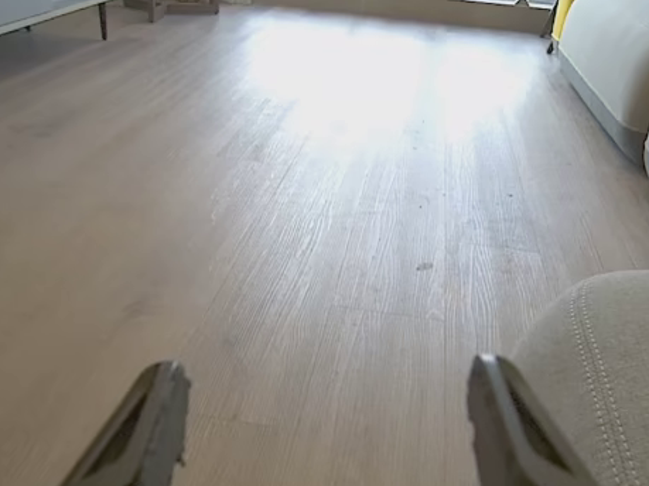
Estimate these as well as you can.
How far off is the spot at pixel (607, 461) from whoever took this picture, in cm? 36.7 cm.
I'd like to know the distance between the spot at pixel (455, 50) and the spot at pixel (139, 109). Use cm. 140.0 cm.
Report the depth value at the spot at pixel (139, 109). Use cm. 187.2 cm.
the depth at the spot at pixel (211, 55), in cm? 244.4 cm.
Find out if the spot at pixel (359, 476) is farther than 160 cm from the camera No.
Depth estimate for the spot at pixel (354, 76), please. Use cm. 228.1 cm.
